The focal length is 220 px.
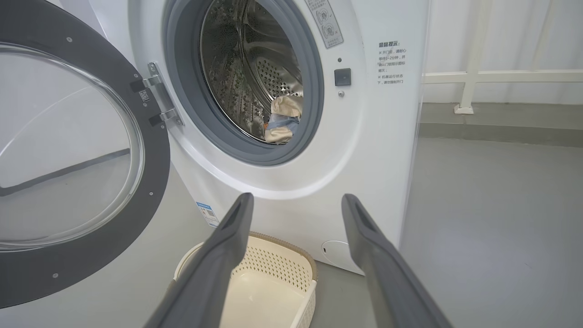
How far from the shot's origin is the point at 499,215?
55.2cm

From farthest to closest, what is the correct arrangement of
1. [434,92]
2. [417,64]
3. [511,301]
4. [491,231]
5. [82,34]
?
[434,92]
[491,231]
[511,301]
[82,34]
[417,64]

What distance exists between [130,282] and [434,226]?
83.3 centimetres

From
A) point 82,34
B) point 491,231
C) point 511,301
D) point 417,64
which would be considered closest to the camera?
point 417,64

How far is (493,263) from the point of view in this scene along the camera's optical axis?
45.7 centimetres

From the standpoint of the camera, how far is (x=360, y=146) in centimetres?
30.6

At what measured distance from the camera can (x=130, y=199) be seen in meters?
0.438

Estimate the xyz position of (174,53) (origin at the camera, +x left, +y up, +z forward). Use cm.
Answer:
(20.1, 19.9, 38.7)

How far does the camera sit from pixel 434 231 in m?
0.556

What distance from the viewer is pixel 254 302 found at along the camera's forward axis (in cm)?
49.9

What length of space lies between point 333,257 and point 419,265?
0.197m

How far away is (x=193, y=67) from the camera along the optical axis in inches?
17.16

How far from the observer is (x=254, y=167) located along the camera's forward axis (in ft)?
1.534

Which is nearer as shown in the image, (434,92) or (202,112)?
(202,112)

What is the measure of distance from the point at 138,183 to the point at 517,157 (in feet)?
3.699

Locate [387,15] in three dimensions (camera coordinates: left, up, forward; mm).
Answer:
(-98, 148, 212)

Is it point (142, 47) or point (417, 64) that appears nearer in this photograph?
point (417, 64)

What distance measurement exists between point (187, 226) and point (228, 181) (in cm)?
36.5

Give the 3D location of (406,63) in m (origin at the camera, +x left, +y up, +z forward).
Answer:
(-0.123, 0.107, 0.228)

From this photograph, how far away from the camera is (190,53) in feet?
1.361

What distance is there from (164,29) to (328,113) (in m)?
0.310

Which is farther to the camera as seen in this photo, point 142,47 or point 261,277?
point 261,277

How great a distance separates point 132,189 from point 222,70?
357mm
